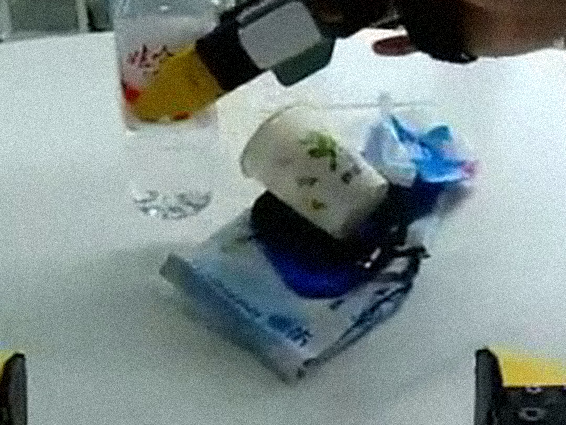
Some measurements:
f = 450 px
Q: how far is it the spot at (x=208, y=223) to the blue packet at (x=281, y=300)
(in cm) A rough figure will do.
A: 10 centimeters.
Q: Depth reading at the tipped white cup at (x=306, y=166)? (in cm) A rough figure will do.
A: 28 centimeters.
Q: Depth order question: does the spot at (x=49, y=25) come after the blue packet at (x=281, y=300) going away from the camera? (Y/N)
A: Y.
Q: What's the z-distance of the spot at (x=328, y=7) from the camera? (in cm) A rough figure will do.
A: 17 centimeters.
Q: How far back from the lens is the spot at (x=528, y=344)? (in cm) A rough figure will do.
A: 25 centimeters.
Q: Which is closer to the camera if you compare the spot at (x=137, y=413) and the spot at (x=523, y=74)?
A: The spot at (x=137, y=413).
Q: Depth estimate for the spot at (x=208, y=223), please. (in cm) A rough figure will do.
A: 33 centimeters.
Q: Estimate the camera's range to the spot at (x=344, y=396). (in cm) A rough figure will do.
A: 21 centimeters.
